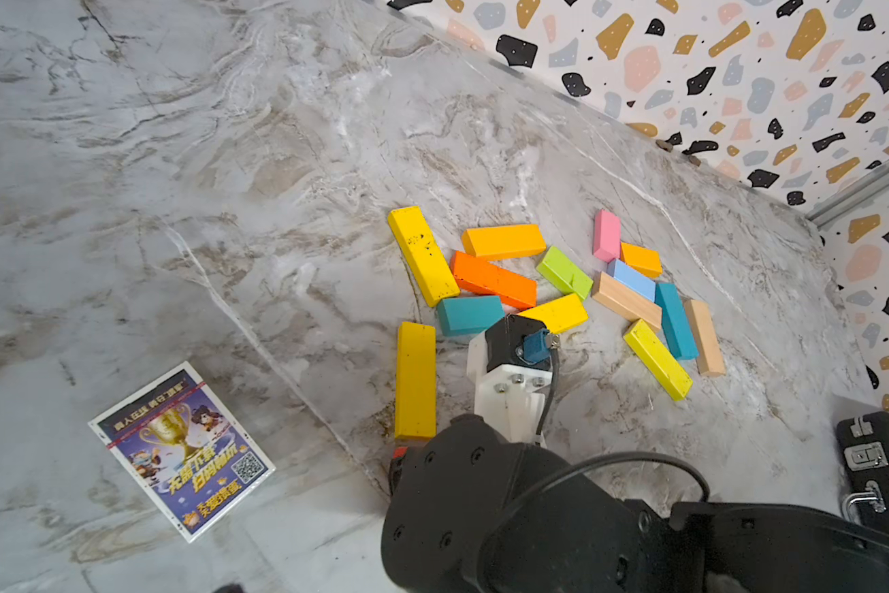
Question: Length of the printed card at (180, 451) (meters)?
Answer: Probably 0.086 meters.

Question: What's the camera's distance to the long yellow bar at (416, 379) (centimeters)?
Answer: 36.6 centimeters, roughly.

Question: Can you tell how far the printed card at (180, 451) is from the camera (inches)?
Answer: That's 11.0 inches.

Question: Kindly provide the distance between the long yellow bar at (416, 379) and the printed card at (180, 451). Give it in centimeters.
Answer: I'd say 16.2 centimeters.

